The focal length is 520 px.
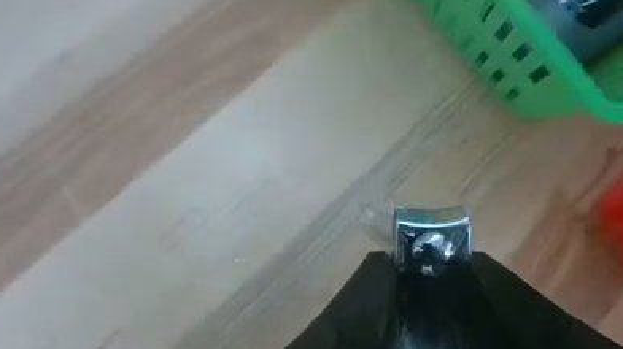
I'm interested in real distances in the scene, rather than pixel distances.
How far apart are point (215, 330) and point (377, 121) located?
0.080 metres

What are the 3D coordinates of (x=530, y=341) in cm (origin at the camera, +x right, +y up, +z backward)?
(2.9, -2.2, -6.4)

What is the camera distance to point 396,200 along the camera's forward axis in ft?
0.523

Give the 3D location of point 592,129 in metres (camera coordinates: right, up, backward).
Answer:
(0.096, 0.016, -0.164)

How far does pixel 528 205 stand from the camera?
0.525ft

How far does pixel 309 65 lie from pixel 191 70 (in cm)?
3.6

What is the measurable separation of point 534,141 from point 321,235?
0.077 m

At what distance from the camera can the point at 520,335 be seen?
6.5 cm

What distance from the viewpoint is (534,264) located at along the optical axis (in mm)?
157

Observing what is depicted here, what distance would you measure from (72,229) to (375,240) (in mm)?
87

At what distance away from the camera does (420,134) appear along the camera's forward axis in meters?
0.163

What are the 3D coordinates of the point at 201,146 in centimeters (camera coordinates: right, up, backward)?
(-3.2, 0.8, -16.2)

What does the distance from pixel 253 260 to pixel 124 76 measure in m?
0.068

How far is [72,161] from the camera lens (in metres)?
0.160

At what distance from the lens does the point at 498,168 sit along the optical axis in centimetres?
16.2

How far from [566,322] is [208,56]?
132 millimetres

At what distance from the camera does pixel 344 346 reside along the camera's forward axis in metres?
0.065

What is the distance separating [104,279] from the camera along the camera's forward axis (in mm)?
155
